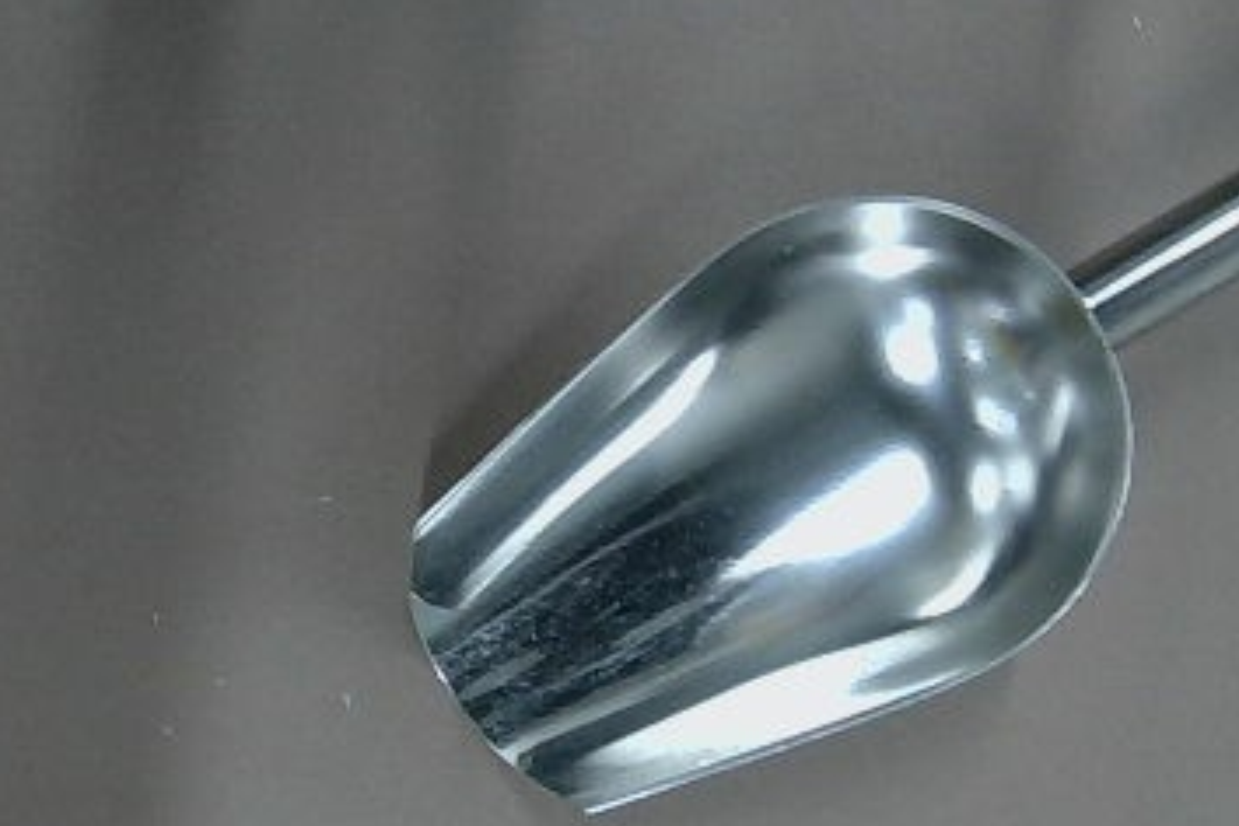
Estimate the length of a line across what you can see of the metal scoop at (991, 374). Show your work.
Physical size ≈ 7.9 cm
Edge pixels: (850, 200), (1113, 523)
Size in the image = √((1113 − 850)² + (523 − 200)²) = 417 px
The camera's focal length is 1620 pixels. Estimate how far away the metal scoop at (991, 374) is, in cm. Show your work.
Distance = focal length × physical size / size in the image = 1620 × 7.9 / 417 = 30.7 cm
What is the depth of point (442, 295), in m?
0.338
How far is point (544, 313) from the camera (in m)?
0.341
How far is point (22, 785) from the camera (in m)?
0.338
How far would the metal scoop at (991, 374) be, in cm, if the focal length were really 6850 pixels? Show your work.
Distance = focal length × physical size / size in the image = 6850 × 7.9 / 417 = 129.8 cm
